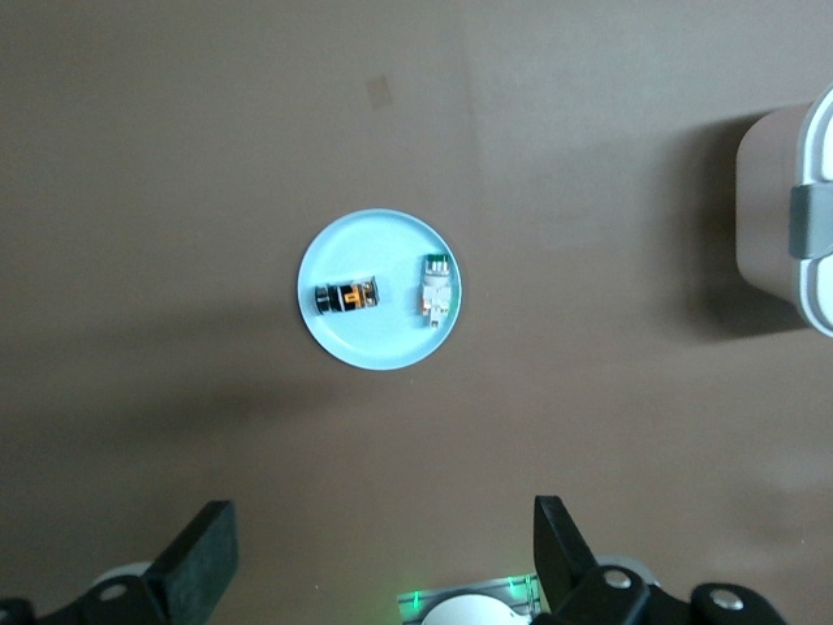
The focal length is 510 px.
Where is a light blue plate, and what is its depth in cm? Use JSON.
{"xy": [384, 345], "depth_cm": 60.3}
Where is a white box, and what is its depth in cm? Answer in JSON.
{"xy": [794, 208], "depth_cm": 43.7}
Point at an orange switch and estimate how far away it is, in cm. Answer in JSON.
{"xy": [346, 296], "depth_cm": 55.5}
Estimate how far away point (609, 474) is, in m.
0.658
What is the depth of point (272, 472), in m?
0.645
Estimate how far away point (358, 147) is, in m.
0.549
